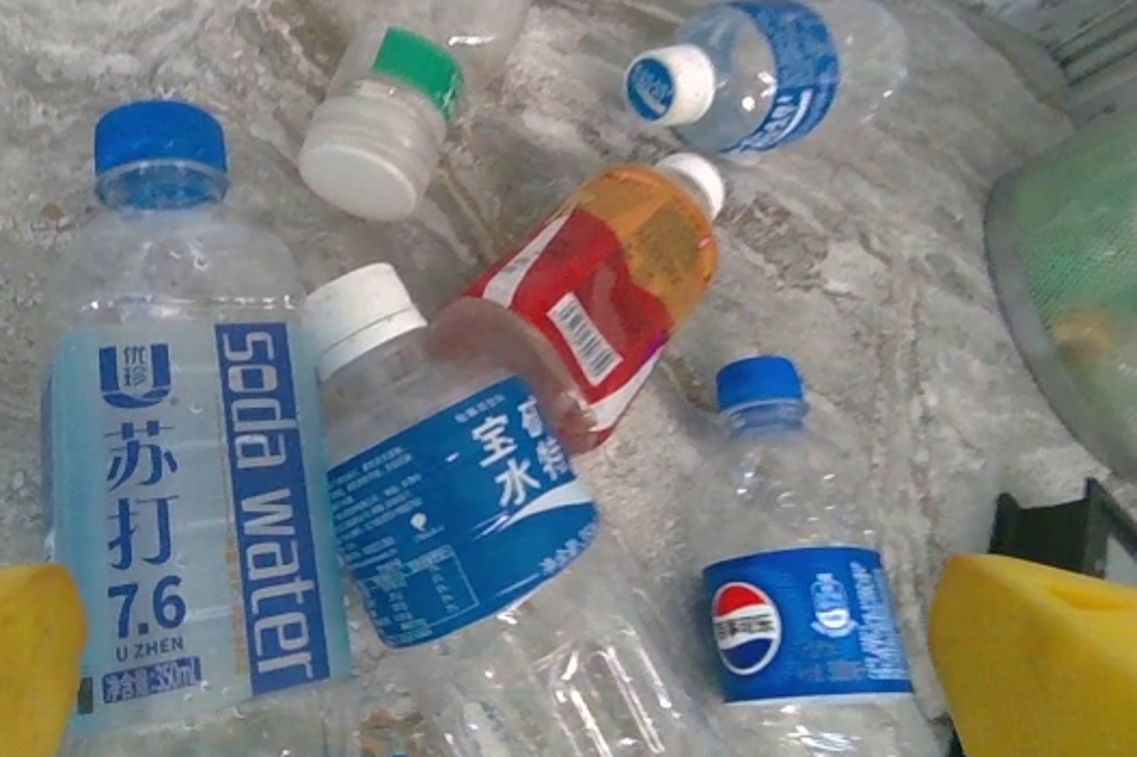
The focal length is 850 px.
> How far do you reckon the Pepsi bottle seen at (827, 730) is from the white-capped bottle seen at (749, 74)? A rough figure will do.
Roughly 231 mm
> is the white-capped bottle seen at (749, 74) thinner than 36 mm across
(yes/no)
No
> For this image, determine the depth of the Pepsi bottle seen at (827, 730). A rough figure will do.
Roughly 240 mm
